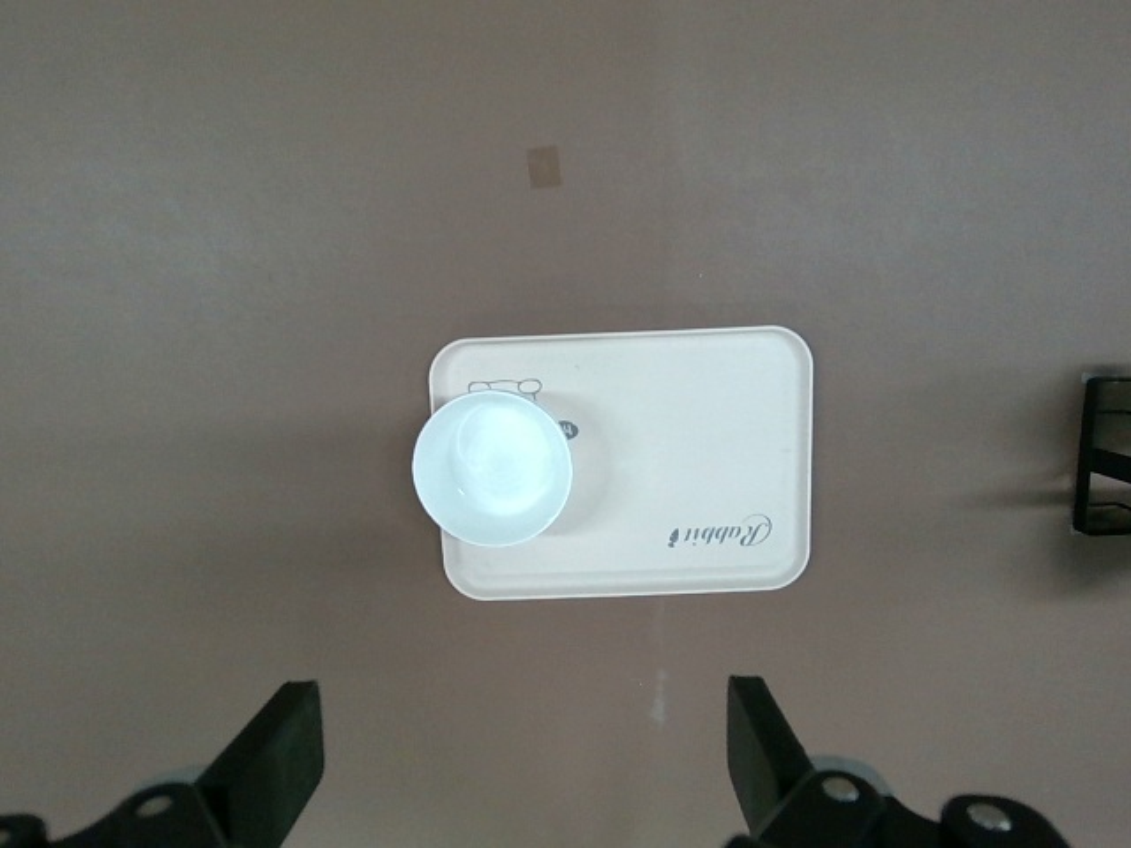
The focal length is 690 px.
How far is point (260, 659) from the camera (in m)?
0.60
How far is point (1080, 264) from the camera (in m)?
0.53
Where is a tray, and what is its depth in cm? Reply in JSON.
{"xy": [705, 424], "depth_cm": 55.9}
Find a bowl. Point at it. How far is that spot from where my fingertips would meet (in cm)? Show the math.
Where the fingertips would meet: pixel (528, 690), depth ≈ 16.4 cm
Bowl: pixel (493, 467), depth ≈ 55.3 cm
Ahead = object depth - fingertip depth = 55.3 - 16.4 = 38.9 cm
Right of the fingertips ≈ -5.2 cm
Down from the fingertips ≈ -3.4 cm
Straight-line distance = √(ahead² + right² + down²) = √(38.9² + (-5.2)² + (-3.4)²) = 39.4 cm
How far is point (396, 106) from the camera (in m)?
0.52
